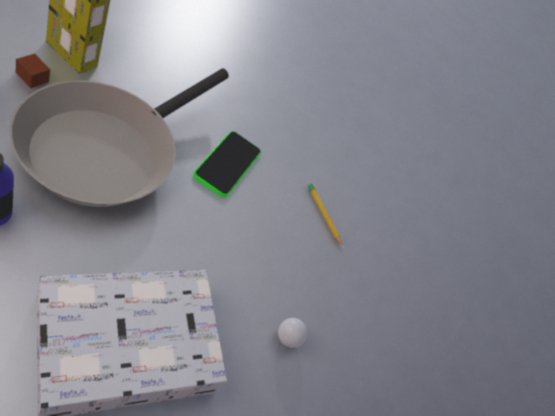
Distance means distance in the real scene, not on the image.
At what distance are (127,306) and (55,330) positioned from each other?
0.09 meters

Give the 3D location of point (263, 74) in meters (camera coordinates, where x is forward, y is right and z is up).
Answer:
(1.108, -0.031, 0.289)

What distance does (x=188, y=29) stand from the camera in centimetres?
108.7

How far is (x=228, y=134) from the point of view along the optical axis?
0.95 metres

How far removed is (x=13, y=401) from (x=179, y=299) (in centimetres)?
22.0

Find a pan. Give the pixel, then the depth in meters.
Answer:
(98, 139), 0.831 meters

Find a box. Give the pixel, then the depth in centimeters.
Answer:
[125,341], 62.0 centimeters

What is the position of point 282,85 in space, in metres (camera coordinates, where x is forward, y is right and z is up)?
(1.114, 0.010, 0.266)

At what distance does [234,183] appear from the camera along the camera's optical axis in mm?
894

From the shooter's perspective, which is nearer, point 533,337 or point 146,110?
point 146,110

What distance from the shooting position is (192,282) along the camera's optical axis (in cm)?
70.0

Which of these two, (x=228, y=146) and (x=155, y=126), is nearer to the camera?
(x=155, y=126)

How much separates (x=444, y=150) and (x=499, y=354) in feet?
1.65

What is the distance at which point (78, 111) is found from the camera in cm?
84.6

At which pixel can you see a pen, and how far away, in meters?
(325,213), 0.942 meters

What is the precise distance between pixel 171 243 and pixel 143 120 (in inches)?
8.97

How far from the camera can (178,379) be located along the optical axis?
2.038ft

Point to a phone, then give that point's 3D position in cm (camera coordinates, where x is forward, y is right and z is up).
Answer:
(227,164), at (91.2, -8.9, 7.8)

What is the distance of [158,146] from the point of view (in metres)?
0.85

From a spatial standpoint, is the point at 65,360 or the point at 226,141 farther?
the point at 226,141

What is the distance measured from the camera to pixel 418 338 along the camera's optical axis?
88.3 cm
